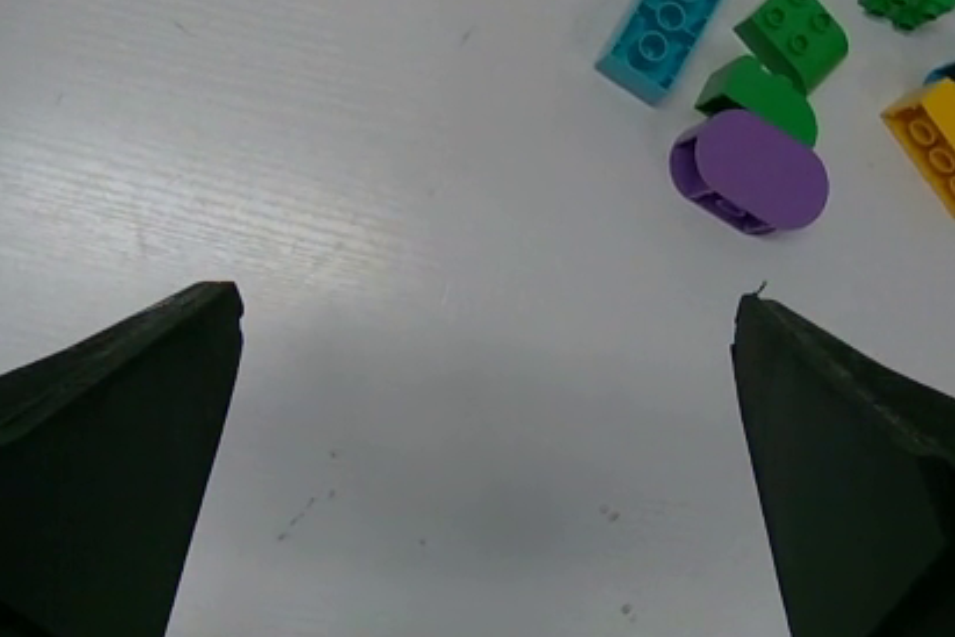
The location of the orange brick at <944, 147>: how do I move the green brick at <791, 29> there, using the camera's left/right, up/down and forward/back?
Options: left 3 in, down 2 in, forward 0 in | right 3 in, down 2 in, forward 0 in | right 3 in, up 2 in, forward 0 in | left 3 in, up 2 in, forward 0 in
right 3 in, down 2 in, forward 0 in
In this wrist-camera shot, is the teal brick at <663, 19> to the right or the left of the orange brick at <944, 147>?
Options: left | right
left
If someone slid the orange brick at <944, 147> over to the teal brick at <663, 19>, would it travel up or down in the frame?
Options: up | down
up
